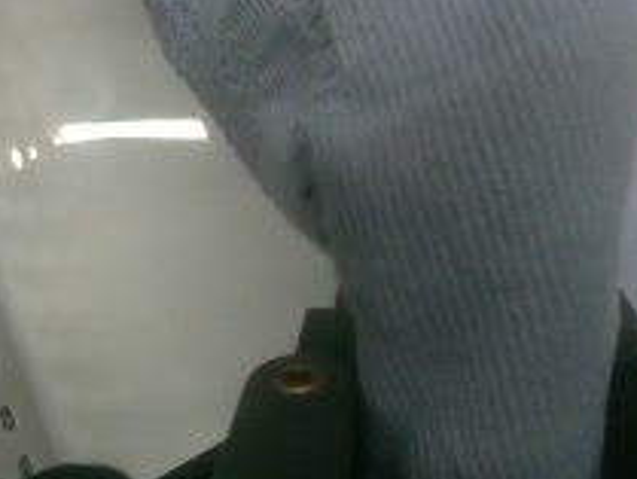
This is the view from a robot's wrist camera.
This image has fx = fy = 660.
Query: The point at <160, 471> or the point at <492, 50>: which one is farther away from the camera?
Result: That's the point at <160, 471>.
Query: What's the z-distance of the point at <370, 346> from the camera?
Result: About 0.077 metres.
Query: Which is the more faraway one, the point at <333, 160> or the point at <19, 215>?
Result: My answer is the point at <19, 215>.
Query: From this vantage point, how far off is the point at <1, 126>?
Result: It's roughly 0.208 metres from the lens.
